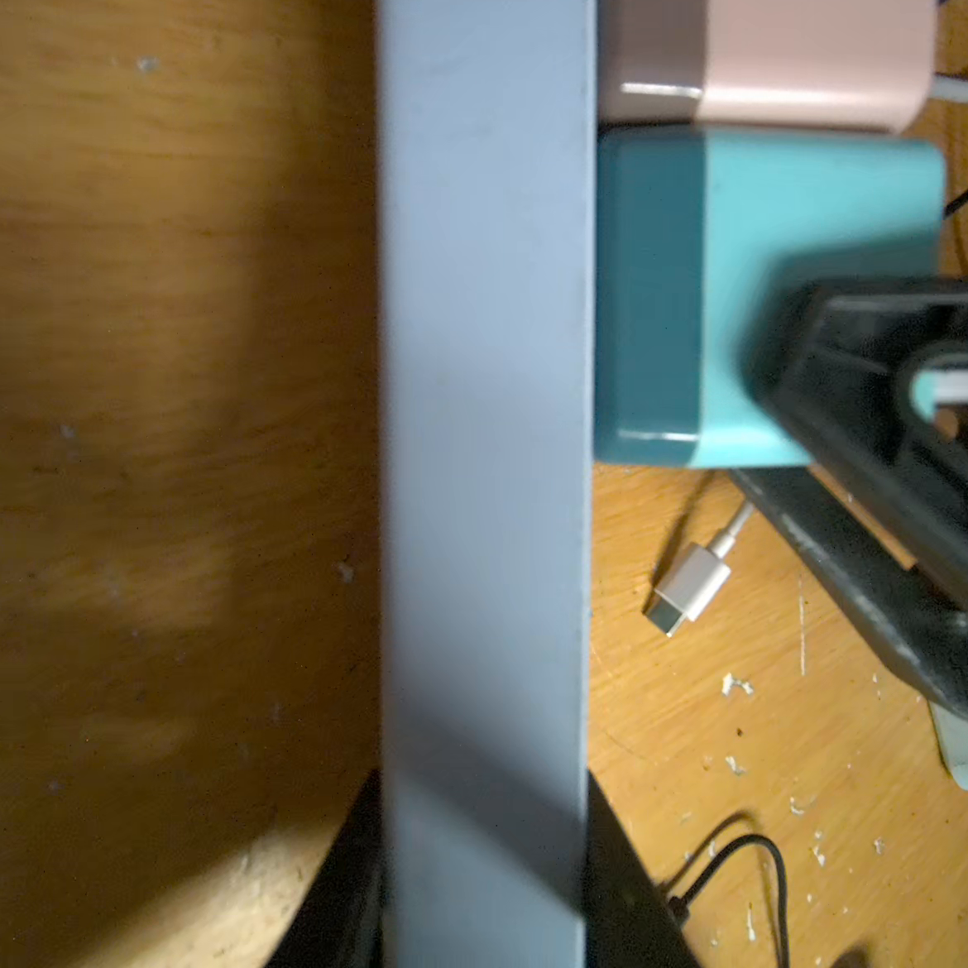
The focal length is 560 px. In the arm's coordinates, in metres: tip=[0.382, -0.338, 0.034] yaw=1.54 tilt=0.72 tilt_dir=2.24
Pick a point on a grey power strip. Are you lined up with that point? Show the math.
Grey power strip: at (482, 406)
Where the gripper would land, going straight down: (413, 742)
Offset right in the picture: about -0.014 m (as if seen from straight overhead; perspective puts the point's pixel right of the landing spot)
Offset up in the picture: about 0.059 m
Picture right, in the arm's axes = (cos(yaw), sin(yaw)) = (cos(1.54), sin(1.54)) = (0.031, 1.000)
Picture up, in the arm's axes = (-sin(yaw), cos(yaw)) = (-1.000, 0.031)
Move = offset right * picture right + offset up * picture up = -0.014 * (0.031, 1.000) + 0.059 * (-1.000, 0.031) = (-0.059, -0.012) m
Target = tip + move = (0.382, -0.338) + (-0.059, -0.012) = (0.323, -0.350) m
Distance to move = sqrt((-0.059)^2 + (-0.012)^2) = 0.060 m
Lined up (within 0.02 m)? 0.060 >= 0.02, so no
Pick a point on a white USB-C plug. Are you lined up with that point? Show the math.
White USB-C plug: at (692, 589)
Where the gripper would land, going straight down: (413, 742)
Offset right in the picture: about 0.077 m
Offset up in the picture: about 0.020 m
Picture right, in the arm's axes = (cos(yaw), sin(yaw)) = (cos(1.54), sin(1.54)) = (0.031, 1.000)
Picture up, in the arm's axes = (-sin(yaw), cos(yaw)) = (-1.000, 0.031)
Move = offset right * picture right + offset up * picture up = 0.077 * (0.031, 1.000) + 0.020 * (-1.000, 0.031) = (-0.018, 0.078) m
Target = tip + move = (0.382, -0.338) + (-0.018, 0.078) = (0.364, -0.260) m
Distance to move = sqrt((-0.018)^2 + 0.078^2) = 0.080 m
Lined up (within 0.02 m)? 0.080 >= 0.02, so no
